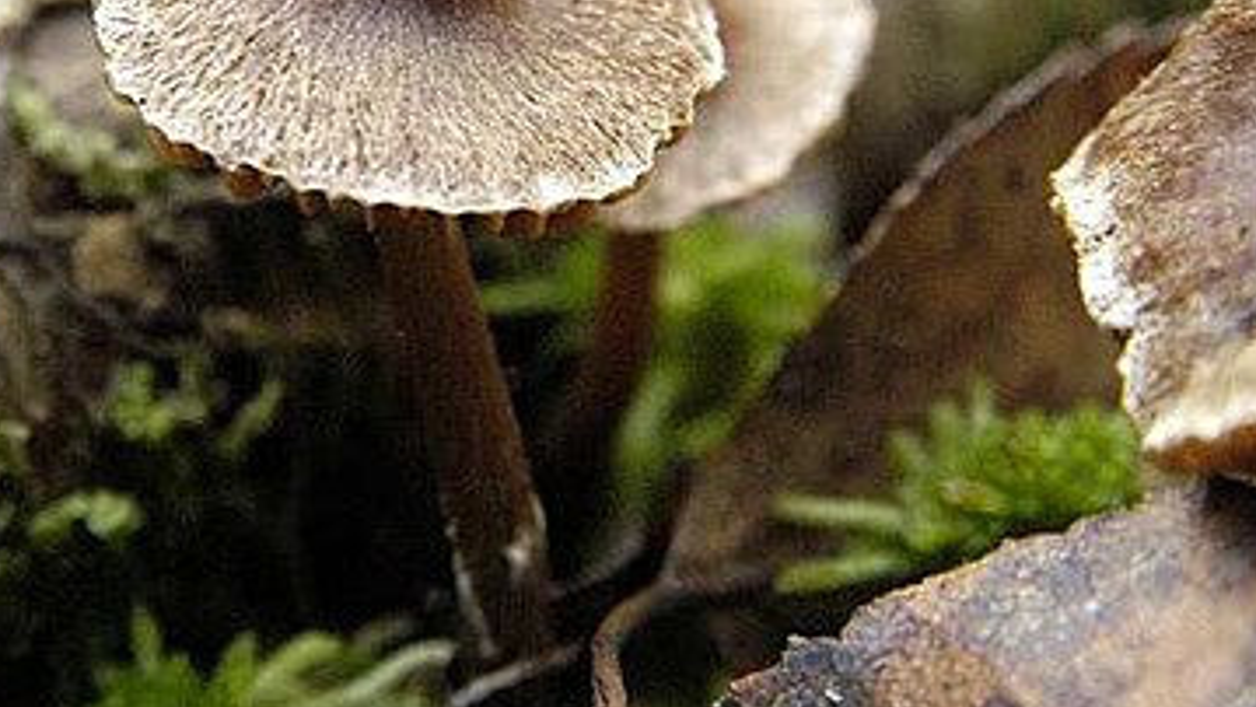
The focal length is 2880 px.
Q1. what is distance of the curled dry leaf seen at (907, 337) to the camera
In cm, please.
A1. 16.3 cm.

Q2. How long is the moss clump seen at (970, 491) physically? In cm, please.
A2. 2.0 cm.

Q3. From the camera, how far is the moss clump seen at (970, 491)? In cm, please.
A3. 15.0 cm.

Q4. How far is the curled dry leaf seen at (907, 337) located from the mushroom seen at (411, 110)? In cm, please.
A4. 4.3 cm.

